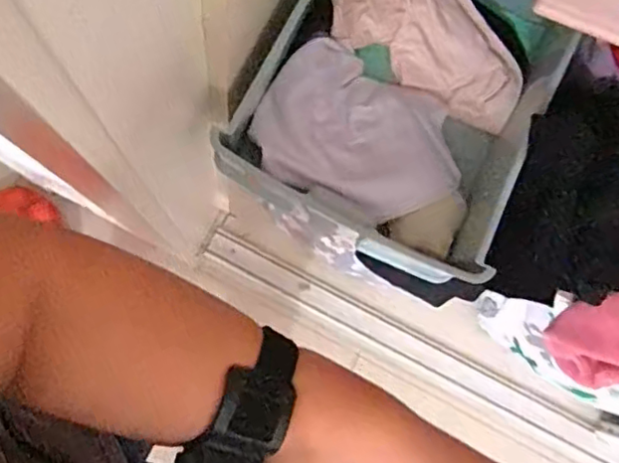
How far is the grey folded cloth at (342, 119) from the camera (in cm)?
52.8
